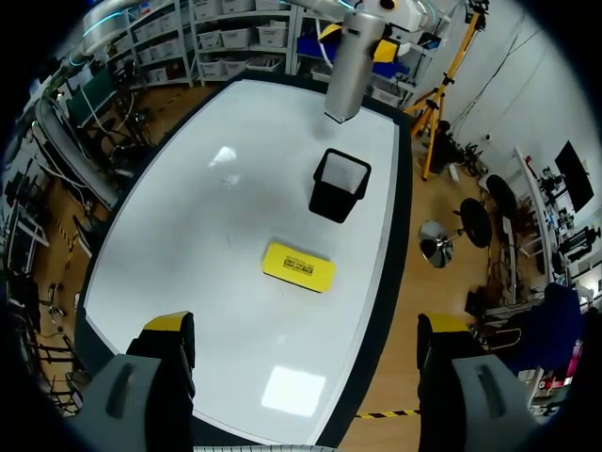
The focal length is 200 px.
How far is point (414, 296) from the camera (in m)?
1.131
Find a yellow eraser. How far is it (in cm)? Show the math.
Pixel: (287, 264)
Edge pixels: (264, 256), (331, 279)
Span in the image = √((331 - 264)² + (279 - 256)²) = 71 px
True span ≈ 10.9 cm
Distance = focal length × true span / span in the image = 200 × 10.9 / 71 = 30.7 cm
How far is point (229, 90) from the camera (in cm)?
51.4
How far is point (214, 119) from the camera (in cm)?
45.0
